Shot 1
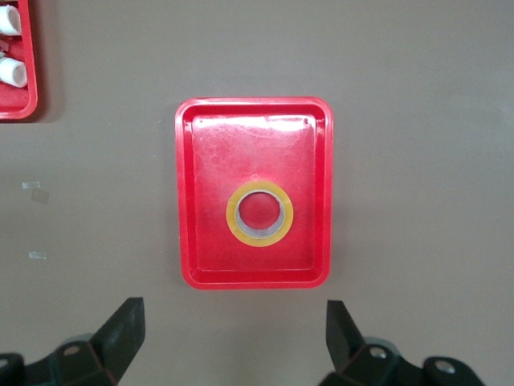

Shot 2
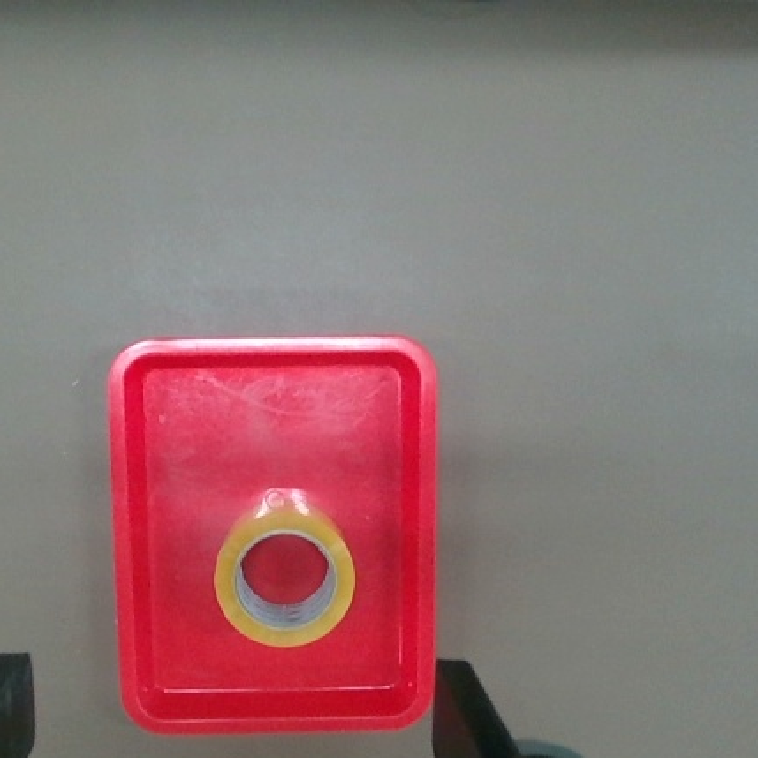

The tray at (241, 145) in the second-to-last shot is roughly 26.3cm across.
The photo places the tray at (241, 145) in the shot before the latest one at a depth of 54.8cm.
